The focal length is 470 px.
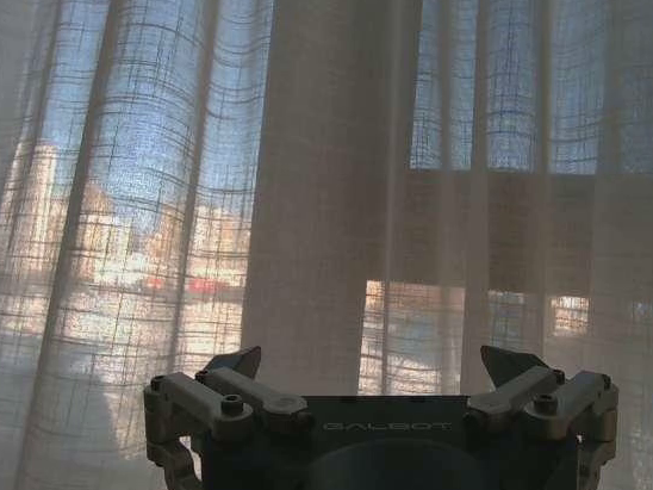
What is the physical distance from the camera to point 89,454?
2.86 m

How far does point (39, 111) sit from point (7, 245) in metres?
0.99

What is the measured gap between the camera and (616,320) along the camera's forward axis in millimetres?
2789

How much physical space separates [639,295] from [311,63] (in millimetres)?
2720

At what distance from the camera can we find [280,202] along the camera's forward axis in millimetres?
3373

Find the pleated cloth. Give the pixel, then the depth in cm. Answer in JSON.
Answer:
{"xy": [323, 194], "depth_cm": 334.1}

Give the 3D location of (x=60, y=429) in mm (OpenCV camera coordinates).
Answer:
(-1613, 1121, 2897)

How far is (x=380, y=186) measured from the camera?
328.5cm

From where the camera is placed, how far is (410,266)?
124.56 inches

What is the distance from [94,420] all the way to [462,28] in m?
3.55

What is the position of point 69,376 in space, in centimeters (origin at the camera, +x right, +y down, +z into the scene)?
(-157.2, 80.4, 293.0)

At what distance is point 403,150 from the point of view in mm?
3290

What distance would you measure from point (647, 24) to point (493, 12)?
982 mm

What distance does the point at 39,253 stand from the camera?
3.27m

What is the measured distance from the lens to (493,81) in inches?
125.82
